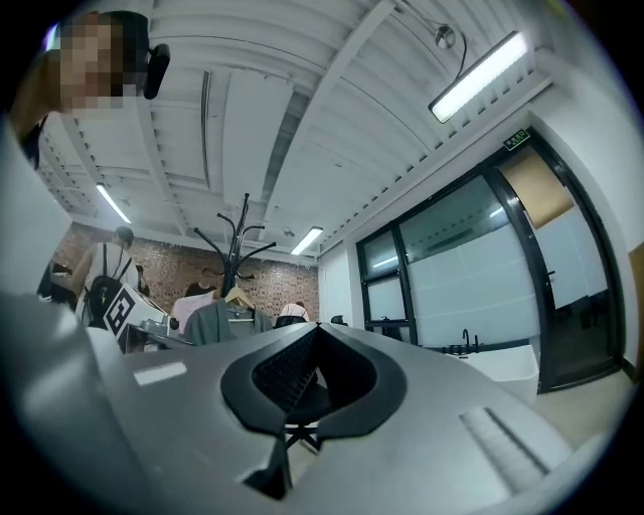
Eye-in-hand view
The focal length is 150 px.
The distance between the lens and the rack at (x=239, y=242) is 70.8 centimeters.
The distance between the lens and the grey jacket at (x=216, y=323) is 44.4 centimeters.
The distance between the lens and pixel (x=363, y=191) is 228.9 centimeters.
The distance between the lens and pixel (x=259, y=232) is 322.9 centimeters.
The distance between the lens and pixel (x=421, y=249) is 208.1 centimeters.
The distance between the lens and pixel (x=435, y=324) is 162.2 centimeters.
